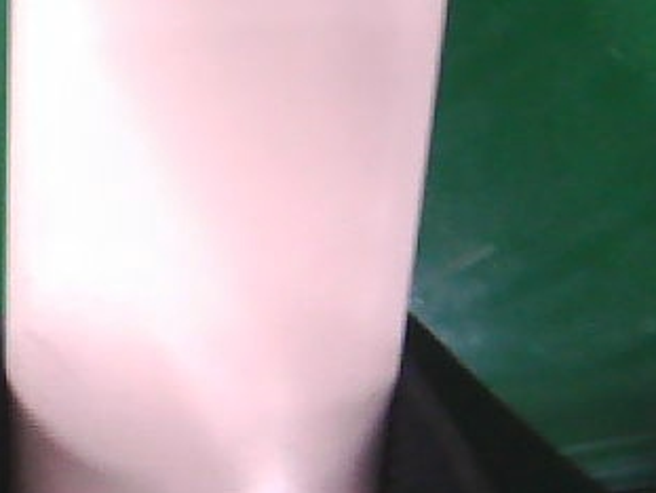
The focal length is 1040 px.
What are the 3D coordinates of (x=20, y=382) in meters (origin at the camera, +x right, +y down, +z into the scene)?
(-0.030, 0.014, 0.103)

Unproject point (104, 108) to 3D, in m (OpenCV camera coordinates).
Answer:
(-0.020, -0.012, 0.092)

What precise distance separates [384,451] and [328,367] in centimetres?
1.4

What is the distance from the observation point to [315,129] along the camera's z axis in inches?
3.70

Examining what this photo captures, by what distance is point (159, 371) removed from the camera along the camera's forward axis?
0.097 metres

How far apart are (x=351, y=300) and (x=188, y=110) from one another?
0.080ft

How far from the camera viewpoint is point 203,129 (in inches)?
3.59

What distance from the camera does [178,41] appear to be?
3.50 inches

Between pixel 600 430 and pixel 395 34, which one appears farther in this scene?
pixel 600 430

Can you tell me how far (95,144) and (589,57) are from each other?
0.151 metres

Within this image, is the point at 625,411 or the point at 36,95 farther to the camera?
the point at 625,411

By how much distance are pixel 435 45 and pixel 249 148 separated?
0.077 ft

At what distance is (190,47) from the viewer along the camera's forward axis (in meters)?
0.089

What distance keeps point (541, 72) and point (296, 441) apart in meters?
0.148

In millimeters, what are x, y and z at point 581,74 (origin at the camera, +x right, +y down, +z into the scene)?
(52, -36, 223)

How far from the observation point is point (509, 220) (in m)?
0.235

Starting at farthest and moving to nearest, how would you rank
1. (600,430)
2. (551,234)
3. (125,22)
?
(600,430), (551,234), (125,22)

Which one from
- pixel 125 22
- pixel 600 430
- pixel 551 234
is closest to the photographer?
pixel 125 22

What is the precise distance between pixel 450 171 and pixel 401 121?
131 mm

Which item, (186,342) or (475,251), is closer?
(186,342)

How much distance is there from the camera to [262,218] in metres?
0.095

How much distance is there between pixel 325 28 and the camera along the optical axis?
91mm

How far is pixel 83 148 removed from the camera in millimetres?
94
